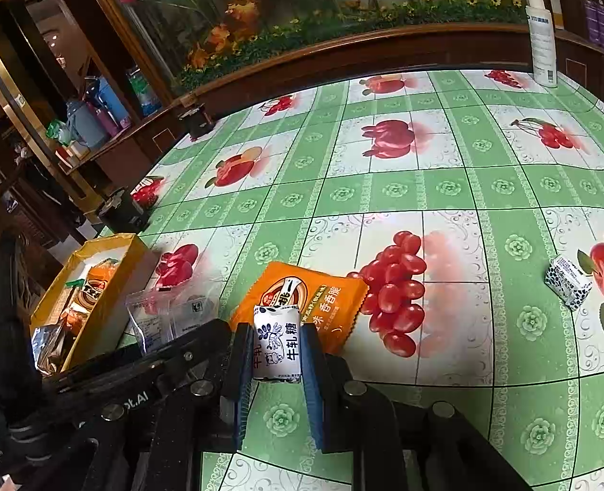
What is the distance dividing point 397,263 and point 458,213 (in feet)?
0.227

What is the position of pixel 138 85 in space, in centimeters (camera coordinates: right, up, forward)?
(-81.9, 84.3, 117.4)

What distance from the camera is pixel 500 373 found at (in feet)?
0.406

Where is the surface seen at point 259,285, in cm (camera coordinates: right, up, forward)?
(-3.3, -3.1, 22.5)

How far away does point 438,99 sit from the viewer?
33.9 centimetres

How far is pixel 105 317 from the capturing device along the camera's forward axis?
221mm

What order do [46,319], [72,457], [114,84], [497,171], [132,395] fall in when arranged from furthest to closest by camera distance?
[114,84] → [46,319] → [497,171] → [132,395] → [72,457]

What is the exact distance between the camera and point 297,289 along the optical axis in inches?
7.86

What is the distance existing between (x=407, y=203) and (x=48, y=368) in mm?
360

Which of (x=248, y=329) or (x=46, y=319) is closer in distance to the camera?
(x=248, y=329)

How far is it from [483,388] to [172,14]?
155.2 centimetres

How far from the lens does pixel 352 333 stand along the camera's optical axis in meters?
0.174

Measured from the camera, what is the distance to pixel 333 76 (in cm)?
103.7

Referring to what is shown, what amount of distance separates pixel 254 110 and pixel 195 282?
1.357 ft

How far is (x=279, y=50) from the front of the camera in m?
1.035

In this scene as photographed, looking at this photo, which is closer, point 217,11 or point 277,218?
point 277,218

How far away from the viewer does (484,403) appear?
11.7 cm

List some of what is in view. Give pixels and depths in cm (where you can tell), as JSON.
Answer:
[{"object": "orange snack packet", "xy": [315, 297], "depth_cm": 18.8}, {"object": "small white nougat candy", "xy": [277, 342], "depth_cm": 11.7}, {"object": "white spray bottle", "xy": [541, 40]}, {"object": "box", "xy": [52, 302], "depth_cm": 29.9}]
